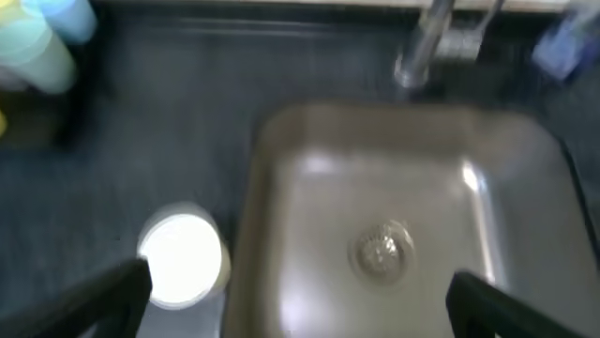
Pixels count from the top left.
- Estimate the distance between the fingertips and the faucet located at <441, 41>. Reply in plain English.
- From the fingertips, the distance to the faucet located at <441, 41> comes to 405 millimetres.
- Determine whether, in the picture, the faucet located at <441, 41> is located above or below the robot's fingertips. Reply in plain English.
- The faucet located at <441, 41> appears above the robot's fingertips in the picture.
